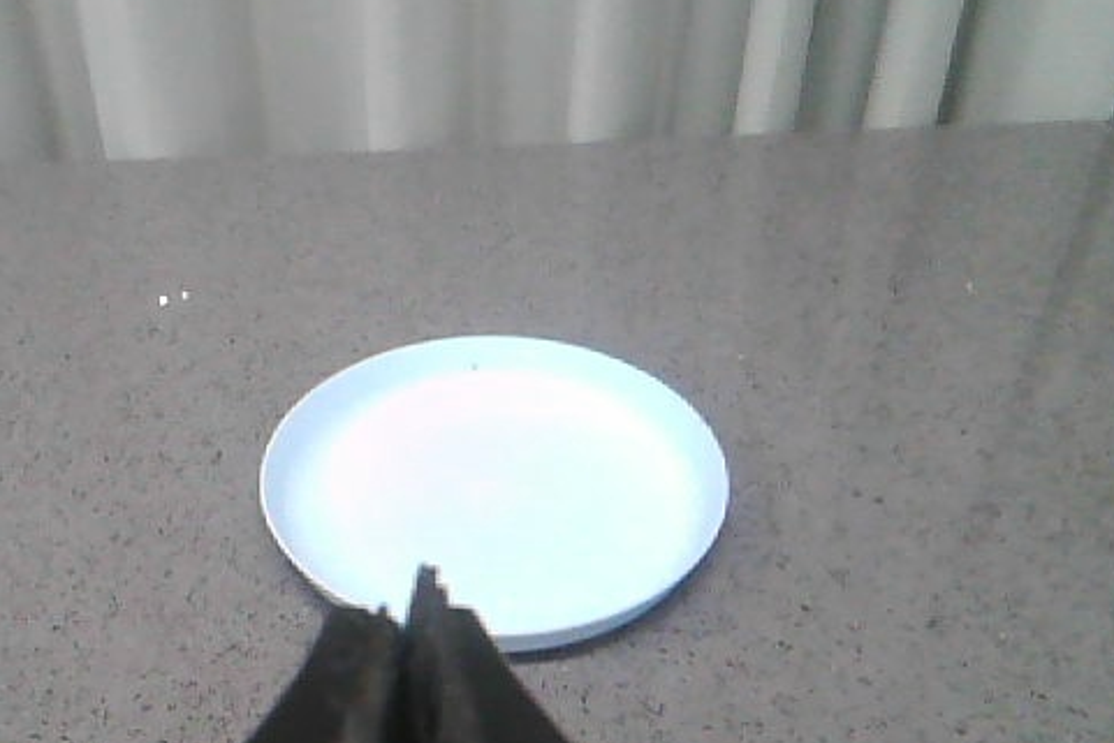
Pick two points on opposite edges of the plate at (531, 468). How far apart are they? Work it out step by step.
True span ≈ 18.2 cm
Edge pixels: (281, 422), (708, 546)
Span in pixels = √((708 - 281)² + (546 - 422)²) = 445 px
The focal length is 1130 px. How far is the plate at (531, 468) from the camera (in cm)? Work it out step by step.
Distance from the camera = focal length × true span / span in pixels = 1130 × 18.2 / 445 = 46.2 cm
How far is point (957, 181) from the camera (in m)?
0.672
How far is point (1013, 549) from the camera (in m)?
0.428
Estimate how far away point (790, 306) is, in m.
0.573
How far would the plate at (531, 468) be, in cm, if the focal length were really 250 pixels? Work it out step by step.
Distance from the camera = focal length × true span / span in pixels = 250 × 18.2 / 445 = 10.2 cm
